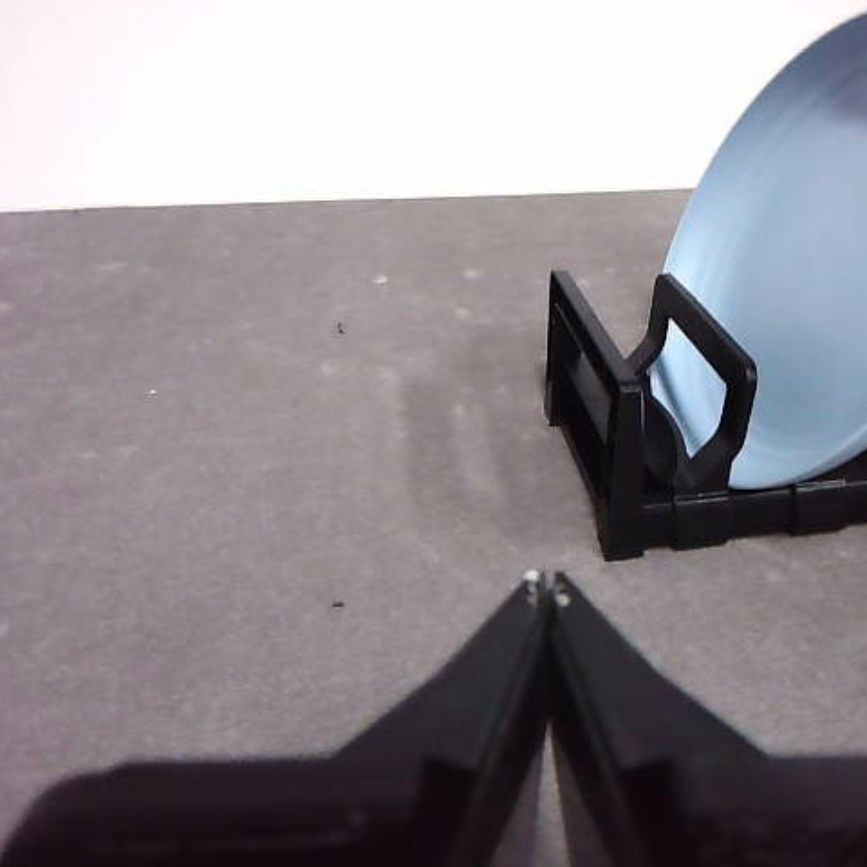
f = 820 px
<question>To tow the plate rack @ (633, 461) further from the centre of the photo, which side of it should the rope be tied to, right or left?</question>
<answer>Right</answer>
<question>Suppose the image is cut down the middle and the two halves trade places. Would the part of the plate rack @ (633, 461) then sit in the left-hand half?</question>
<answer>Yes</answer>
